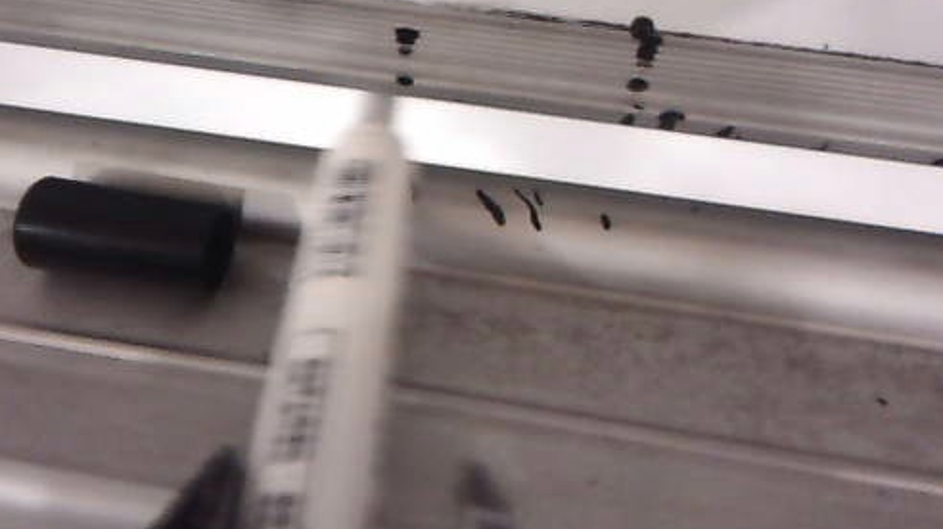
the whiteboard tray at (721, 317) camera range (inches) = 6
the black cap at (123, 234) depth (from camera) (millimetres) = 145
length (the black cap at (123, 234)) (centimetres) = 4
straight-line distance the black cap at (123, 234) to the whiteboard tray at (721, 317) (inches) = 4
